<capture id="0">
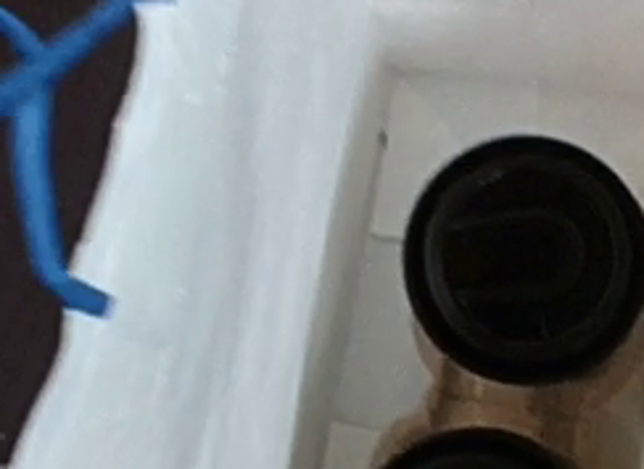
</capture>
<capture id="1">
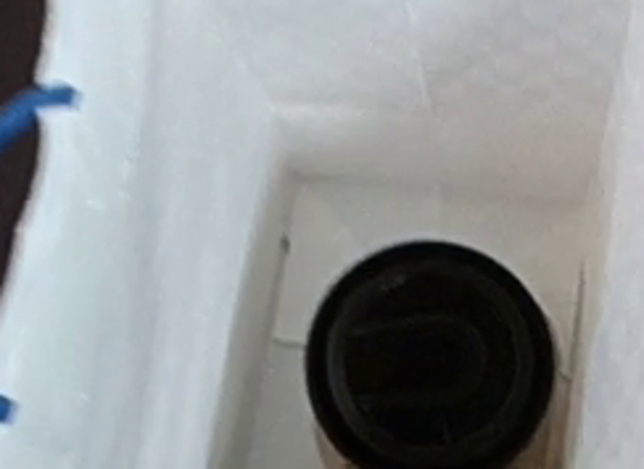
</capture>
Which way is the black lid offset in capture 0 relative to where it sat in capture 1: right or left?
right
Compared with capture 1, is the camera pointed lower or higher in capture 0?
lower
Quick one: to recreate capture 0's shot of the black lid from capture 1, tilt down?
yes
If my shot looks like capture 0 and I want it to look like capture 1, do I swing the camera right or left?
right
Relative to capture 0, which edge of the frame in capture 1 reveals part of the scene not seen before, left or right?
right
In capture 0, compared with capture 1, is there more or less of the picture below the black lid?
more
